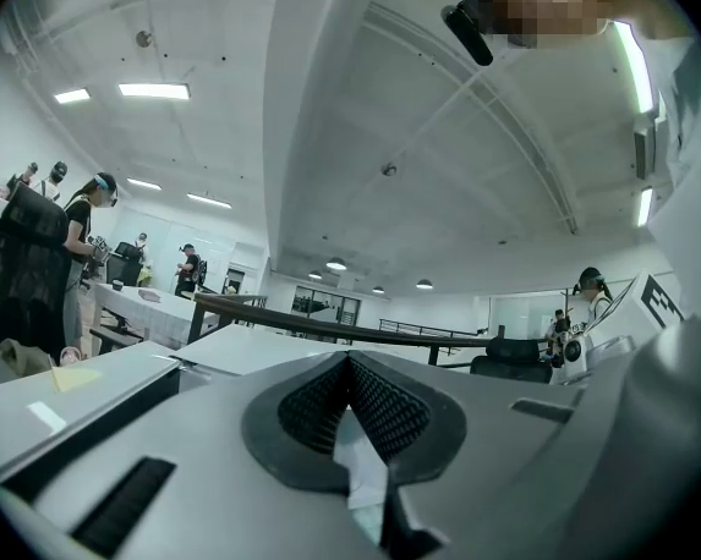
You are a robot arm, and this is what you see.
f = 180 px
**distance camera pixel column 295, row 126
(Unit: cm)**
96.1 cm

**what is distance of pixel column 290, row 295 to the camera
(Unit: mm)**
6179 mm

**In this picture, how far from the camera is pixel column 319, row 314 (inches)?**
248.1 in

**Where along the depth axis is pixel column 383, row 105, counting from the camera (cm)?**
169.7 cm

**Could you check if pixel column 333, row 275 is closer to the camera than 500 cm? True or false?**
False

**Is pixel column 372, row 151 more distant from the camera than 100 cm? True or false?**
True

